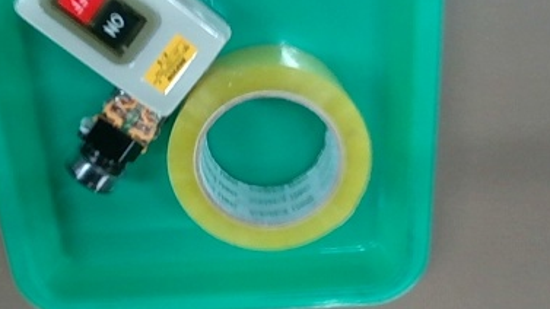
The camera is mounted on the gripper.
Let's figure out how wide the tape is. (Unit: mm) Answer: 116 millimeters
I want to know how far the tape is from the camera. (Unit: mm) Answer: 332 millimeters
